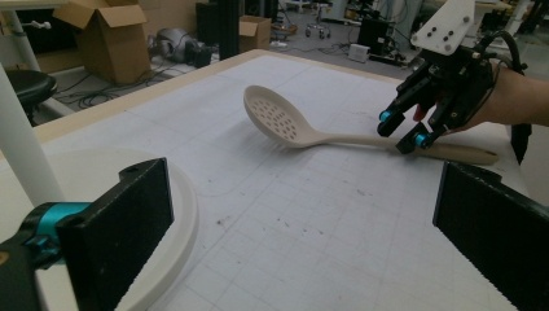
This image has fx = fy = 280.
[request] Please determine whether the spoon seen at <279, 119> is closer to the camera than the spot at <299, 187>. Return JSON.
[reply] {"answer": false}
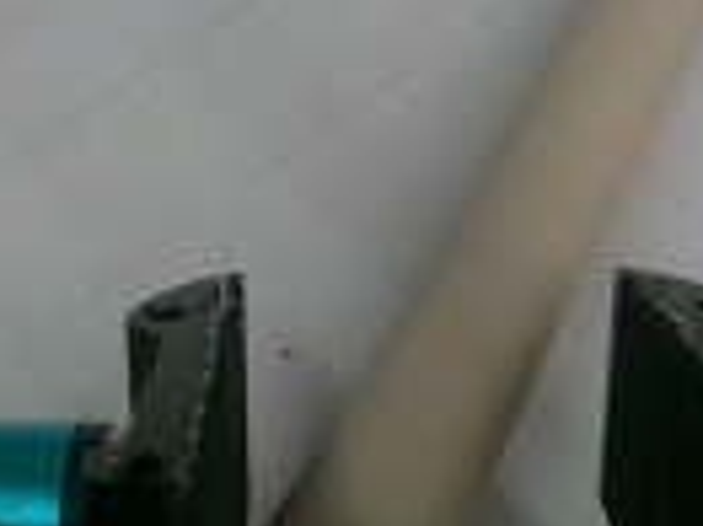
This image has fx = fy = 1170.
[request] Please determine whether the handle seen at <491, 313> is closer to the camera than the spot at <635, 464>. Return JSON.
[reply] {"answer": false}
